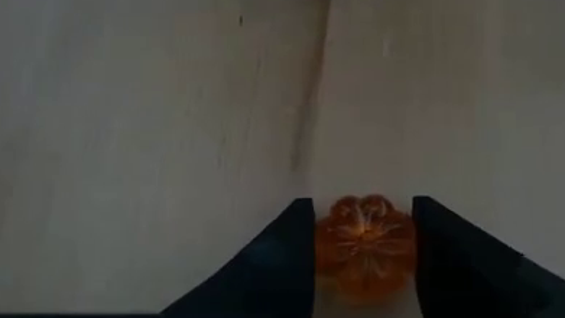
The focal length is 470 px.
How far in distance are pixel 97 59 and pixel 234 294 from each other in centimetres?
9.0

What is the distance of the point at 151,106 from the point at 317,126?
0.044m

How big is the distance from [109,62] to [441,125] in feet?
0.293

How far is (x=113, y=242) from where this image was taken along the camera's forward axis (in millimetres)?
115

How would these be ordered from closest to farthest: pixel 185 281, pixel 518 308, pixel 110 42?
pixel 518 308, pixel 185 281, pixel 110 42

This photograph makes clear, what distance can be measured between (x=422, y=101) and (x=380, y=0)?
32mm

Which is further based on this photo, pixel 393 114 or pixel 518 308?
pixel 393 114

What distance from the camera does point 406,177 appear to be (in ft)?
0.370

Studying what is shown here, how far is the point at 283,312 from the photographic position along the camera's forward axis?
0.215ft

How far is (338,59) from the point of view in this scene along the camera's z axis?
0.123 metres

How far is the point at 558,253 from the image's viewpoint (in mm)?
104

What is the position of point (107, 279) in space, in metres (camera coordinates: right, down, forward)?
(-0.040, 0.028, 0.112)

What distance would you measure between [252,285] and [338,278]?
0.122 feet

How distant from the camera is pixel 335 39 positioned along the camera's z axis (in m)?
0.125

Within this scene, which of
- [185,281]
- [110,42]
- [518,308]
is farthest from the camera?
[110,42]

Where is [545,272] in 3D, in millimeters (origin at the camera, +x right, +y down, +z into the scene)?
(39, 17, 68)

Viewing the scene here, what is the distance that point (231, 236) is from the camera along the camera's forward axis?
11.3 centimetres

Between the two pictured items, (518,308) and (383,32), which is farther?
(383,32)

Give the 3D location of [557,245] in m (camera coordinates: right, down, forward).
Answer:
(0.064, 0.020, 0.105)

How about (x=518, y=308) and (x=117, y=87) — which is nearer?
(x=518, y=308)

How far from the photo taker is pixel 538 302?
5.9 centimetres

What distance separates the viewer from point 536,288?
6.3 cm

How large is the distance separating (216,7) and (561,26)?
95 mm
